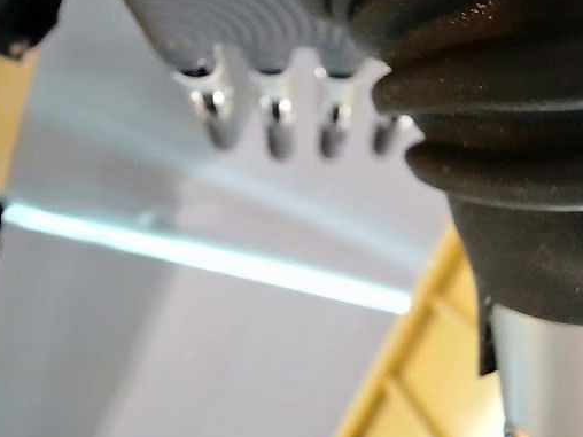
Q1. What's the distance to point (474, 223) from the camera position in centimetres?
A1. 8.0

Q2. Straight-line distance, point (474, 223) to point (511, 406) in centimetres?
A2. 6.3

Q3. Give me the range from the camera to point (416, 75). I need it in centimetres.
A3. 6.4

